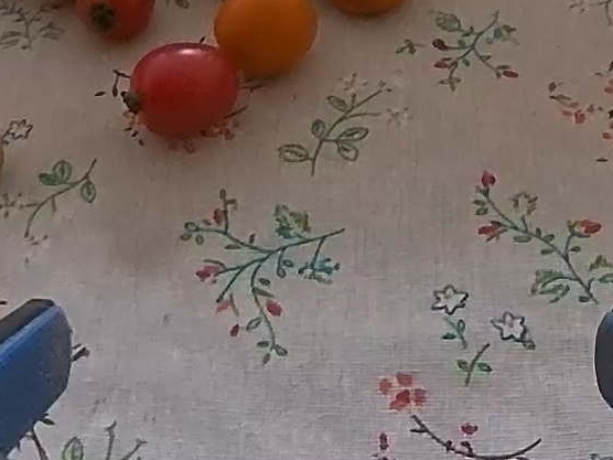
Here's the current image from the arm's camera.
the cherry tomato at (186, 84) grasp width: 3.4 cm
depth of the orange at (266, 24): 27.1 cm
the cherry tomato at (186, 84) depth from viewpoint: 25.4 cm
